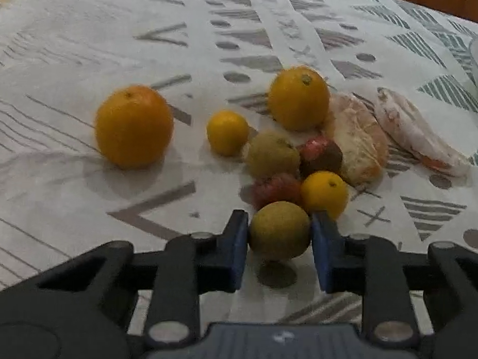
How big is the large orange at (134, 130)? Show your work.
Actual size ~ 4.1 cm
Opposite edges: (134, 85), (134, 168)
Apparent size = 168 - 85 = 83 px
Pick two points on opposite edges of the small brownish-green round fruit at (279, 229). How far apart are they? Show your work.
Actual size ~ 2.2 cm
Opposite edges: (279, 201), (279, 260)
Apparent size = 260 - 201 = 59 px
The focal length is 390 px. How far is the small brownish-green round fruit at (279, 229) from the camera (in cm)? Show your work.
Depth = focal length * actual size / apparent size = 390 * 2.2 / 59 = 14.5 cm
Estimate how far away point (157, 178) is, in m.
0.19
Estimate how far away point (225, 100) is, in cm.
24.0
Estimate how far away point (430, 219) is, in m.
0.21
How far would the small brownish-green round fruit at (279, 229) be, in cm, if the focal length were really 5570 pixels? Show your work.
Depth = focal length * actual size / apparent size = 5570 * 2.2 / 59 = 207.7 cm
